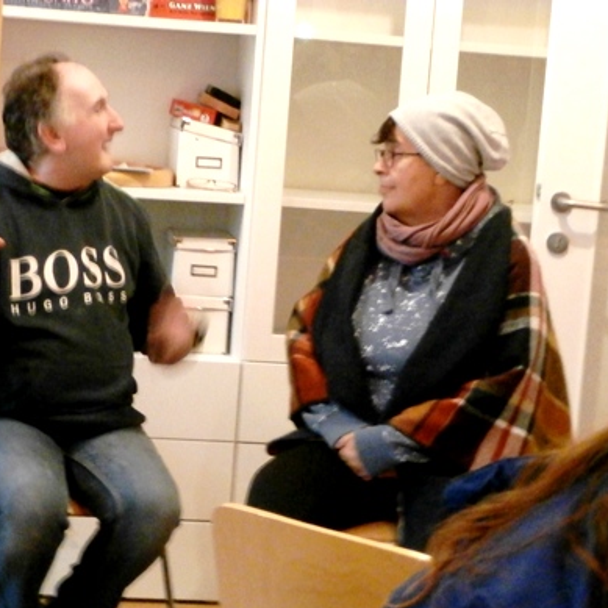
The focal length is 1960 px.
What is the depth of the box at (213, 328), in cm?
517.4
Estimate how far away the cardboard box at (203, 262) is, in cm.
514.9
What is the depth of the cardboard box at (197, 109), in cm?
508.9
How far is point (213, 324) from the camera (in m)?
5.10
